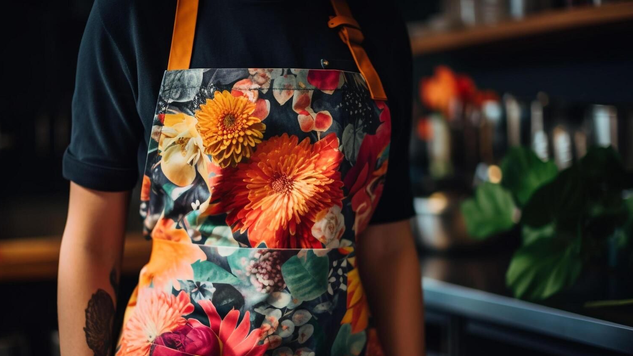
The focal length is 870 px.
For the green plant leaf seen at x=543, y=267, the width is 0.09 m.
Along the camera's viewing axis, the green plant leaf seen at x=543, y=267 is 1.40 m out.
